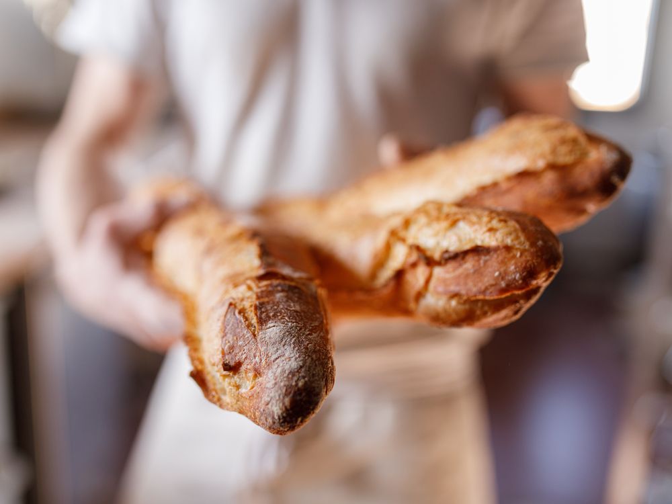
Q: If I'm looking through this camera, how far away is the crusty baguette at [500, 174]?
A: About 60.8cm
